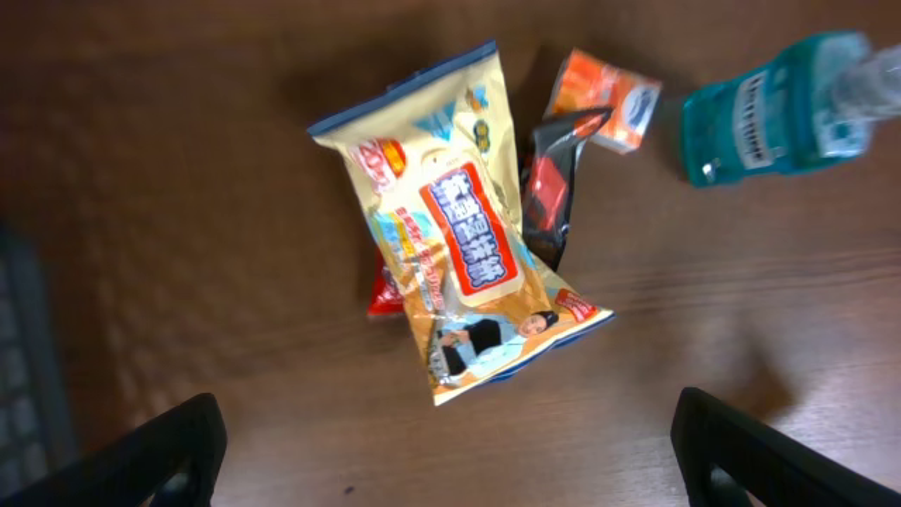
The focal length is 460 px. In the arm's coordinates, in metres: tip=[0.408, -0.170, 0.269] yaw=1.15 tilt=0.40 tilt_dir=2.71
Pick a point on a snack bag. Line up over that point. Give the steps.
Snack bag: pixel (424, 140)
Going straight down, the gripper lands at: (448, 287)
Gap right in the picture ≈ -0.017 m
Gap up in the picture ≈ 0.097 m
Picture right, in the arm's axes = (cos(yaw), sin(yaw)) = (cos(1.15), sin(1.15)) = (0.408, 0.913)
Picture up, in the arm's axes = (-sin(yaw), cos(yaw)) = (-0.913, 0.408)
Move = gap right · picture right + gap up · picture up = -0.017 · (0.408, 0.913) + 0.097 · (-0.913, 0.408) = (-0.095, 0.024) m
Goal = tip + move = (0.408, -0.170) + (-0.095, 0.024) = (0.313, -0.146) m
Distance to move = √((-0.095)² + 0.024²) = 0.098 m
Already lined up (within 0.02 m)? 0.098 ≥ 0.02, so no
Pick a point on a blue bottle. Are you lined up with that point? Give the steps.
Blue bottle: pixel (780, 120)
Going straight down, the gripper lands at: (448, 287)
Gap right in the picture ≈ 0.191 m
Gap up in the picture ≈ 0.105 m
Picture right, in the arm's axes = (cos(yaw), sin(yaw)) = (cos(1.15), sin(1.15)) = (0.408, 0.913)
Picture up, in the arm's axes = (-sin(yaw), cos(yaw)) = (-0.913, 0.408)
Move = gap right · picture right + gap up · picture up = 0.191 · (0.408, 0.913) + 0.105 · (-0.913, 0.408) = (-0.018, 0.217) m
Goal = tip + move = (0.408, -0.170) + (-0.018, 0.217) = (0.390, 0.047) m
Distance to move = √((-0.018)² + 0.217²) = 0.218 m
Lined up (within 0.02 m)? 0.218 ≥ 0.02, so no
